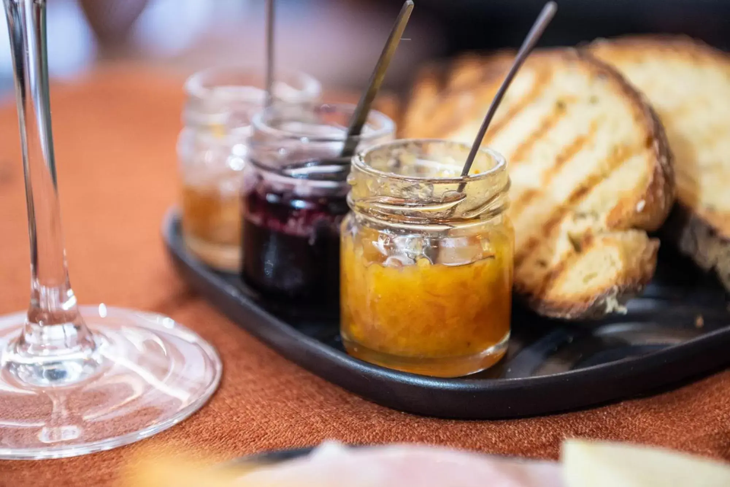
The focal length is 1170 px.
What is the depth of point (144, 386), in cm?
28.1
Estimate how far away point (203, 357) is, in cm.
29.9
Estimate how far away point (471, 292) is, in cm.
27.8
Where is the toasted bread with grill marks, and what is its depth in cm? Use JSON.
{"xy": [571, 178], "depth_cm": 31.7}
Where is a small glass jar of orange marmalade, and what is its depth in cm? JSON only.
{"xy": [427, 259], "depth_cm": 27.7}
